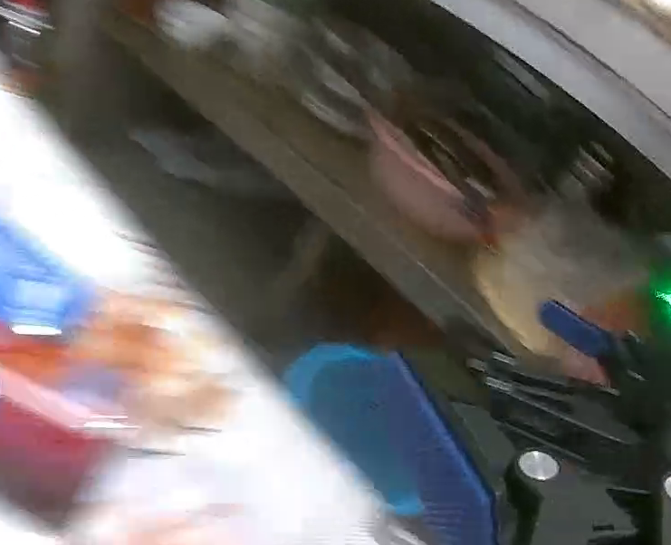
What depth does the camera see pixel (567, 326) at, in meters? About 0.344 meters from the camera.
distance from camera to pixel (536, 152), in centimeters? 97.1 centimeters from the camera.
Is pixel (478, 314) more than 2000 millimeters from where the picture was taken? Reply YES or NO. NO
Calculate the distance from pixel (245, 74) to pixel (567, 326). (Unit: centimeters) Roughly 74.8 centimeters in a straight line.
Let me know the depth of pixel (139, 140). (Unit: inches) The camera is 49.6 inches from pixel (139, 140).
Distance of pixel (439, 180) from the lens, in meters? Its depth is about 0.719 meters.
